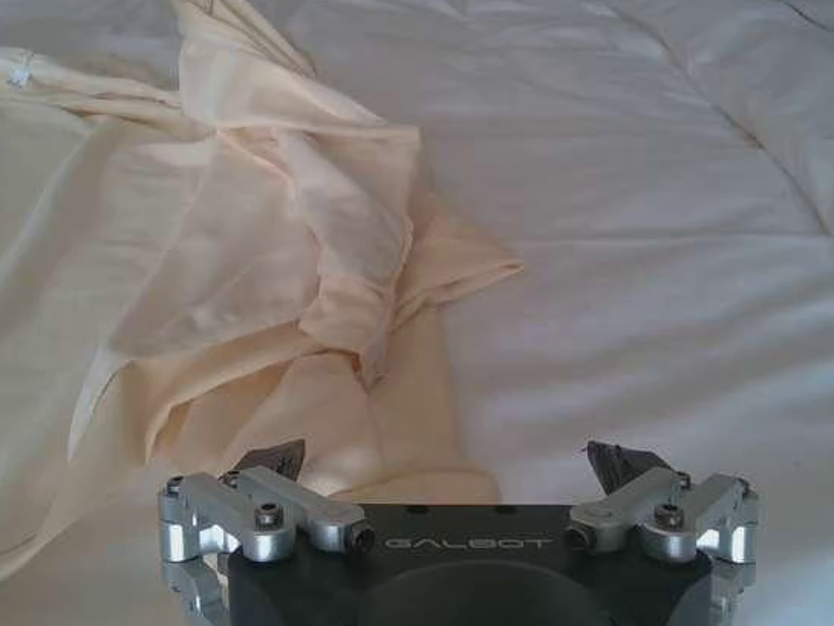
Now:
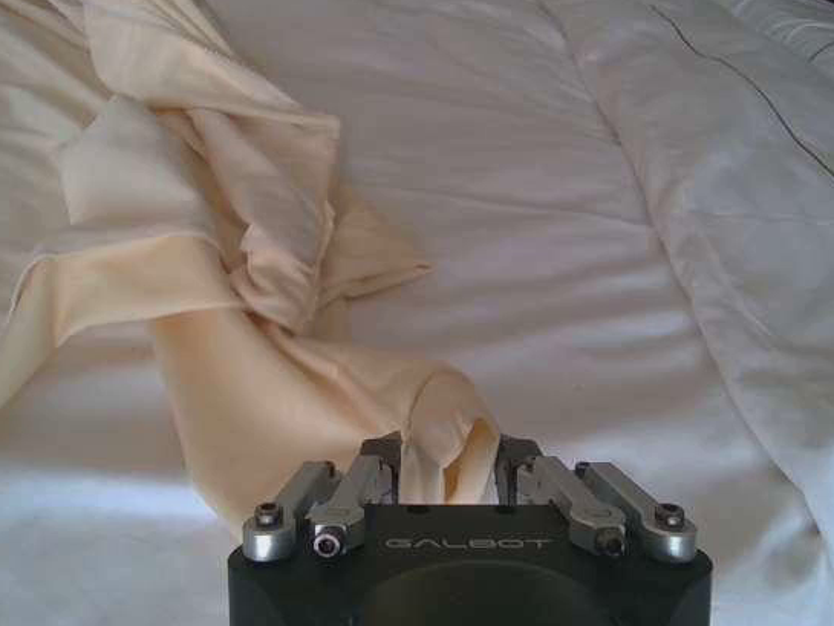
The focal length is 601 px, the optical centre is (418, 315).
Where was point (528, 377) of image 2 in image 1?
[724, 456]
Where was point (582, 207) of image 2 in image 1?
[735, 227]
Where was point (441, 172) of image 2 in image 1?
[559, 213]
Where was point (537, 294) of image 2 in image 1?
[707, 343]
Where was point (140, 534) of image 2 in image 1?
out of view
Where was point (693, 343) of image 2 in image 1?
out of view
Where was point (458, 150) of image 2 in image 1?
[573, 186]
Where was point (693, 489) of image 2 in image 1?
out of view
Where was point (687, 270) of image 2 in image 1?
out of view
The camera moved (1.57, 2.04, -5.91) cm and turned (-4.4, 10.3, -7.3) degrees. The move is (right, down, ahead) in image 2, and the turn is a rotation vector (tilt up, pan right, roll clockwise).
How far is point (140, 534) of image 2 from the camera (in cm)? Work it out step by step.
Match in image 1: out of view, so can't triangulate
Estimated depth ≈ 24.2 cm
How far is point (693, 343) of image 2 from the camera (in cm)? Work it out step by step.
Match in image 1: out of view, so can't triangulate
Estimated depth ≈ 41.5 cm
